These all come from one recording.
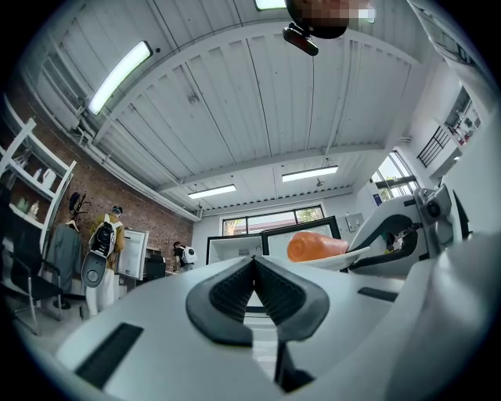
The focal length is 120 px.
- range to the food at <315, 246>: 0.1m
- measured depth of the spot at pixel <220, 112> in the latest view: 1.5m
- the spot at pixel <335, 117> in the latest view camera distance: 1.4m
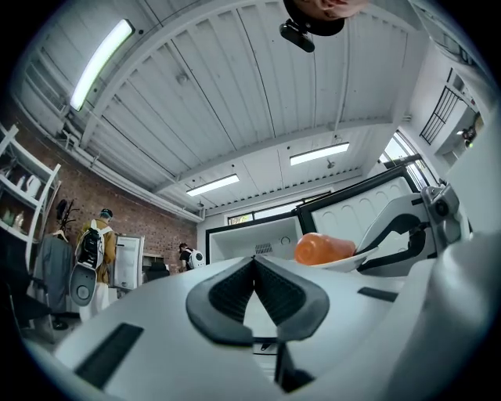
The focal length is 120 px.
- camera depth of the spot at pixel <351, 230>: 0.3m
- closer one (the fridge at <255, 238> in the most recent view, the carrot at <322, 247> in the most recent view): The carrot
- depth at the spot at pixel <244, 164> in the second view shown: 2.4m
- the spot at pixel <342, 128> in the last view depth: 1.6m
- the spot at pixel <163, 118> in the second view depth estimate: 1.3m
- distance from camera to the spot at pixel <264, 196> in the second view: 3.6m
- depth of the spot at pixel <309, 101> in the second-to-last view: 1.3m
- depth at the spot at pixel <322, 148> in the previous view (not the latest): 2.0m
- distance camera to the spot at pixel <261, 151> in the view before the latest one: 2.1m
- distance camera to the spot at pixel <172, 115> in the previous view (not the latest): 1.3m
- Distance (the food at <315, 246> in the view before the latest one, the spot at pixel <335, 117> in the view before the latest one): 2.3m
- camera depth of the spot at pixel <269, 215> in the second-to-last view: 4.0m
